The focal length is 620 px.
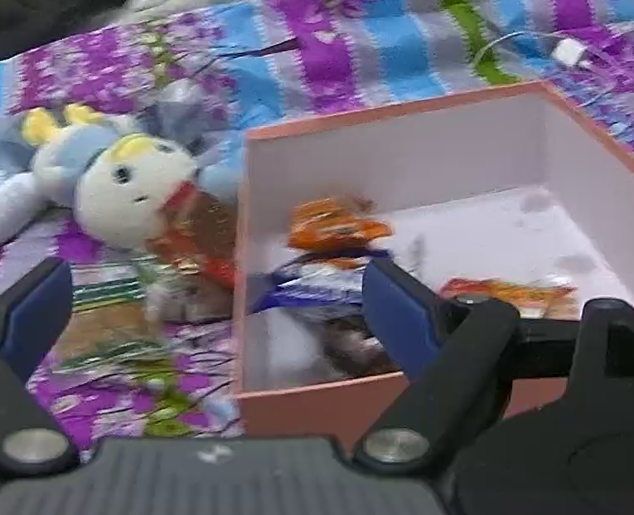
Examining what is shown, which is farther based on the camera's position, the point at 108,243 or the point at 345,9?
the point at 345,9

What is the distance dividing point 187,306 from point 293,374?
0.383 ft

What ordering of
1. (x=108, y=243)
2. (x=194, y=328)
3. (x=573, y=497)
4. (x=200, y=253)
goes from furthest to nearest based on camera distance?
1. (x=108, y=243)
2. (x=200, y=253)
3. (x=194, y=328)
4. (x=573, y=497)

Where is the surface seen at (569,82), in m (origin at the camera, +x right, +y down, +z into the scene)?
(0.373, -0.232, 0.814)

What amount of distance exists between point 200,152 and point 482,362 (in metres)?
0.703

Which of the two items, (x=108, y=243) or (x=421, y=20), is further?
(x=421, y=20)

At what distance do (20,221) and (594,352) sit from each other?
0.702 m

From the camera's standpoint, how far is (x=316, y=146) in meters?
0.589

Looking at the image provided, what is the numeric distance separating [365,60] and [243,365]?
25.10 inches

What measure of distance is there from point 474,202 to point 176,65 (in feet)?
1.495

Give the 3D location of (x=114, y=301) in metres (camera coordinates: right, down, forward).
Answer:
(-0.188, 0.046, 0.562)

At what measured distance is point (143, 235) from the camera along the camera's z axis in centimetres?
58.6

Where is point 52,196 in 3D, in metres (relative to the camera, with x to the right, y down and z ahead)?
(-0.301, -0.062, 0.656)

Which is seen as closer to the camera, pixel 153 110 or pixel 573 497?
pixel 573 497

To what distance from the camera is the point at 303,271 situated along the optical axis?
0.454m

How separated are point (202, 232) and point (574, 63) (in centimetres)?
63.6

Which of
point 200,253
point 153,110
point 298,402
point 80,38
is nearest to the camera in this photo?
point 298,402

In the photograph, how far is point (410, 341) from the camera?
10.8 centimetres

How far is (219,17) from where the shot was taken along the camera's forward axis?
883 millimetres

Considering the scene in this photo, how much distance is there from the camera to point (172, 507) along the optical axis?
53 mm

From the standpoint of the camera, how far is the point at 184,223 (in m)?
0.578

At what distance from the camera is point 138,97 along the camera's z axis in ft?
2.561

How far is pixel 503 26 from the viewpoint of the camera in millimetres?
888
